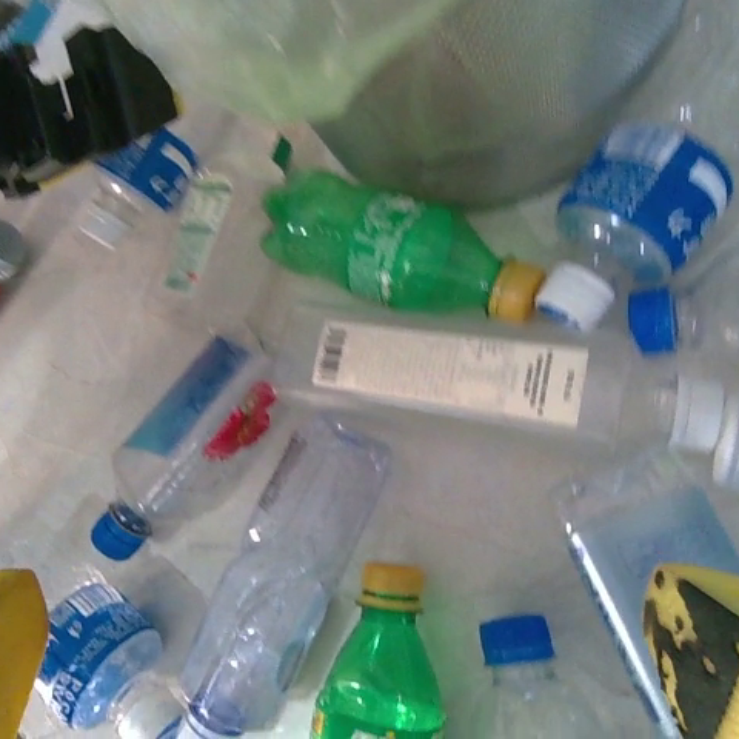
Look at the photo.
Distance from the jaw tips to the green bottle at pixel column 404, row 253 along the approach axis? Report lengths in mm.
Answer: 226 mm
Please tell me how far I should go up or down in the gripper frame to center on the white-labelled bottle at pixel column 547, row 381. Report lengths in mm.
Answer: down by 46 mm
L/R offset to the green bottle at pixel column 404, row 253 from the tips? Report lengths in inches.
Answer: right by 1.3 in
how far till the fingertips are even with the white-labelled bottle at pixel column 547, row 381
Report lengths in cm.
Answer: 16.4 cm
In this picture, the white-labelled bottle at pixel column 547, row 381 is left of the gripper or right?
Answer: right
